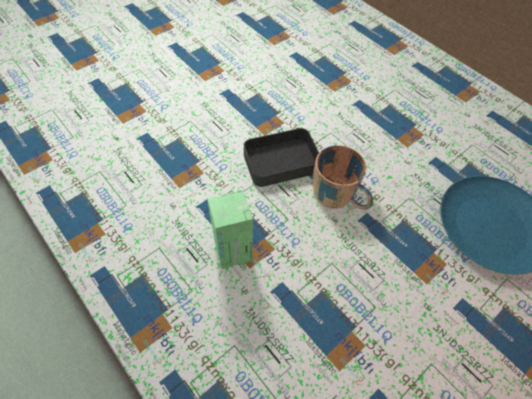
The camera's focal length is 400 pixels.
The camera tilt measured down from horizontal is 57°.
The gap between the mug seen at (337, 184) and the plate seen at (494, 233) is 6 inches.
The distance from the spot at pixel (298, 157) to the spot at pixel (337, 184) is 7 inches.
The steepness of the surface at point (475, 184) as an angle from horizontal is 29°.
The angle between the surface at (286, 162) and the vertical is 90°.
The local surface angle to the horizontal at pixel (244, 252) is 90°.
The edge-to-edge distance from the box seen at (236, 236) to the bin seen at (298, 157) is 5 inches.
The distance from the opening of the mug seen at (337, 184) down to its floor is 4 inches.
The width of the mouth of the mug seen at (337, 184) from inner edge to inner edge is 4 inches.
